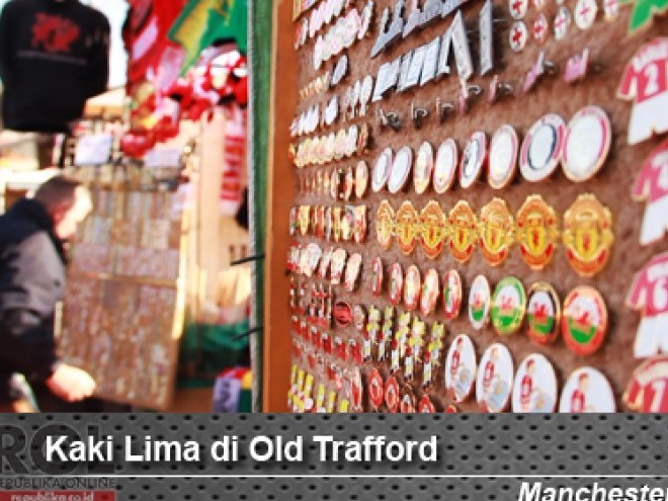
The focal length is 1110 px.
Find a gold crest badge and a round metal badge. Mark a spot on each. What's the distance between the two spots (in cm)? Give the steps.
Gold crest badge: pixel (587, 235), depth ≈ 39.7 cm
Round metal badge: pixel (586, 144), depth ≈ 39.5 cm
Offset in the image plane ≈ 3.3 cm
Depth offset = 39.7 − 39.5 = 0.2 cm
Straight-line distance = √(offset in the image plane² + depth offset²) = √(3.3² + 0.2²) = 3.3 cm
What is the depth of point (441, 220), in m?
0.507
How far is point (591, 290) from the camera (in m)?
0.395
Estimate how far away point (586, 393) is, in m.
0.404
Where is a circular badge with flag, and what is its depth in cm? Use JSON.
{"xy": [584, 320], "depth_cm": 39.9}
